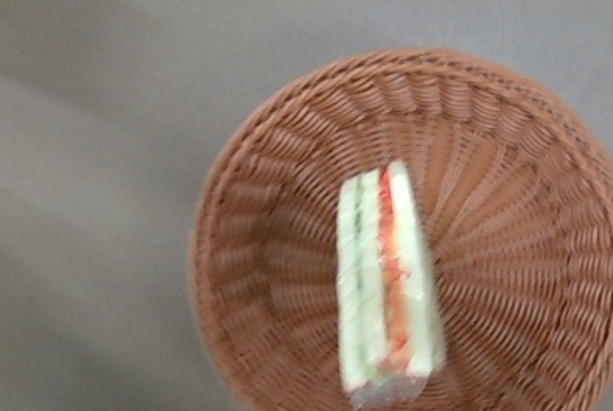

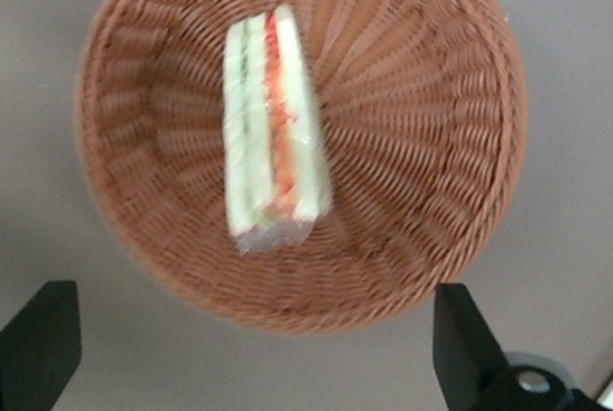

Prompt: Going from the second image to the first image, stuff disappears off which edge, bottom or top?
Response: bottom

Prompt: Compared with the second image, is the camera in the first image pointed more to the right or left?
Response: left

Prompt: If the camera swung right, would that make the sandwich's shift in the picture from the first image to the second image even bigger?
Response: yes

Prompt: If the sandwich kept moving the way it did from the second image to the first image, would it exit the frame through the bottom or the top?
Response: the bottom

